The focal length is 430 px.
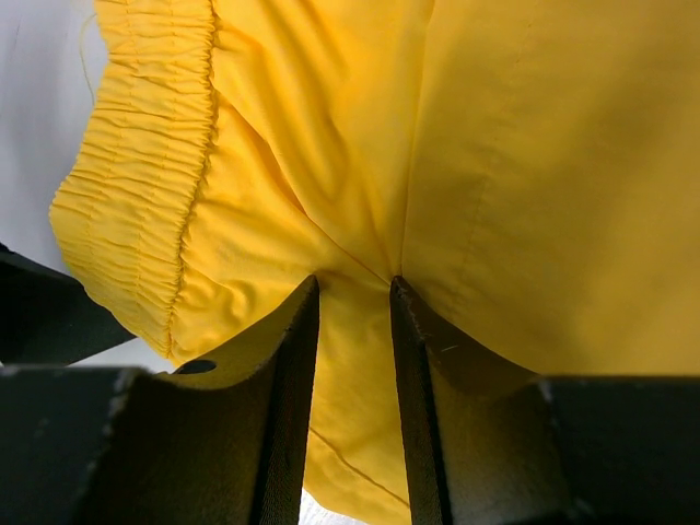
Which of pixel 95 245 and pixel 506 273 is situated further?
pixel 95 245

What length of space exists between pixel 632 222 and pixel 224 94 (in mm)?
144

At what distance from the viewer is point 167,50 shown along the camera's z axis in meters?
0.167

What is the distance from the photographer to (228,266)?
178 millimetres

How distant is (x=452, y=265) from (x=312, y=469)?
0.105m

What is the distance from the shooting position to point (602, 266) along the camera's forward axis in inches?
4.84

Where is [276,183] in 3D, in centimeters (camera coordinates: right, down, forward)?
(-2.9, -3.4, 16.7)

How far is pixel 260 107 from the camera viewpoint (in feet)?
0.509

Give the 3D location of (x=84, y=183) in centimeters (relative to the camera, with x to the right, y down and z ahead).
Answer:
(-11.6, -3.8, 18.5)

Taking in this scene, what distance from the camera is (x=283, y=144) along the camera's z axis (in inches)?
6.09

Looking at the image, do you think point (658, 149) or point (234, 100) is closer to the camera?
point (658, 149)

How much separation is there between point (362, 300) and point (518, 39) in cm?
9.8

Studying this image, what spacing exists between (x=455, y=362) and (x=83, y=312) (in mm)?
210

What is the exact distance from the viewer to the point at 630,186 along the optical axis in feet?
0.388

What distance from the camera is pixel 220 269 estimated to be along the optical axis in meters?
0.179

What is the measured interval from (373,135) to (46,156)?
0.668ft

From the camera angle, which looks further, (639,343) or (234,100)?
(234,100)

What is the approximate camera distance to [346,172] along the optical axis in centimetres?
15.4

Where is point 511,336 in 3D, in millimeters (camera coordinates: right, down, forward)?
(51, 21, 138)

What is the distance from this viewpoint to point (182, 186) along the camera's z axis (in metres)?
0.176

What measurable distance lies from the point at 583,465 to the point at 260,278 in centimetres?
15.1
